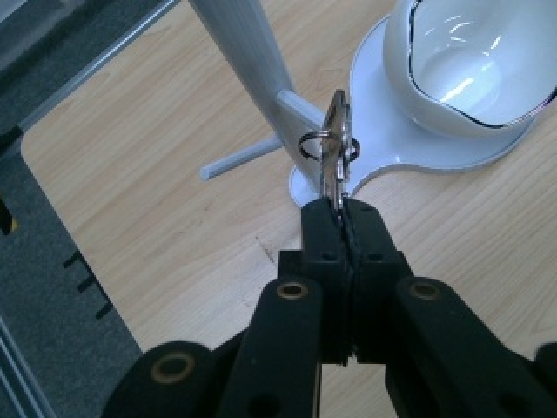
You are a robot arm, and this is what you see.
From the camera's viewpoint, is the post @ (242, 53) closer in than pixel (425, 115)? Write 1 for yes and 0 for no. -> 1
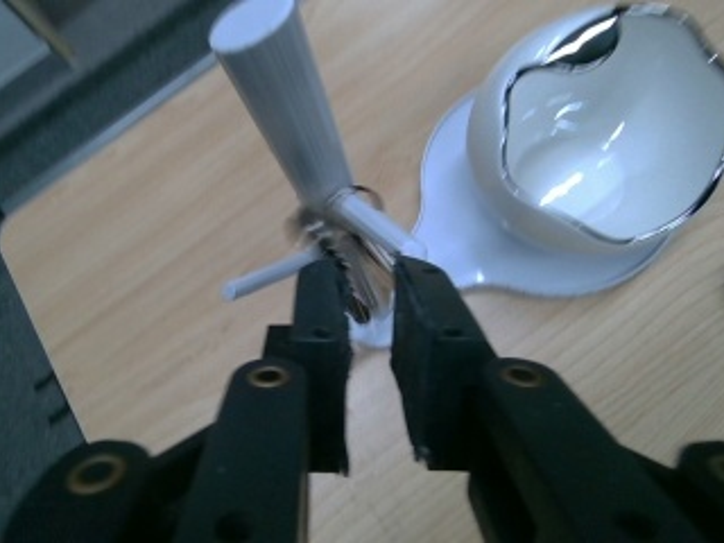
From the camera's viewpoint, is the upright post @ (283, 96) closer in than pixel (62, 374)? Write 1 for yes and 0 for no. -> 1
